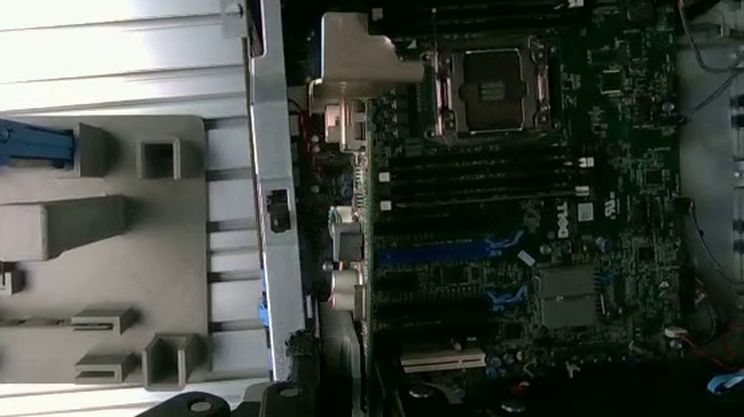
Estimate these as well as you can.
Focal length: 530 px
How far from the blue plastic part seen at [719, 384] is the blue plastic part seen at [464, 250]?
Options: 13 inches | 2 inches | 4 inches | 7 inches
7 inches
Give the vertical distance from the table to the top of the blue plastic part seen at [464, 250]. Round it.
1 inch
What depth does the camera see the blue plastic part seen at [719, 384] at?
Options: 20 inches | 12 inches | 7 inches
12 inches
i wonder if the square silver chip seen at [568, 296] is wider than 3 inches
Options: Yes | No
No
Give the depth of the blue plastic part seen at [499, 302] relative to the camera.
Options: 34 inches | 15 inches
15 inches
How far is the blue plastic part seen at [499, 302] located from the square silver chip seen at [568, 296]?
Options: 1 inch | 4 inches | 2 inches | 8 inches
2 inches
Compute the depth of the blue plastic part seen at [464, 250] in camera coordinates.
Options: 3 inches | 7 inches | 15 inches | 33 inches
15 inches
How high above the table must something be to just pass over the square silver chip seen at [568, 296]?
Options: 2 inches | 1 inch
1 inch
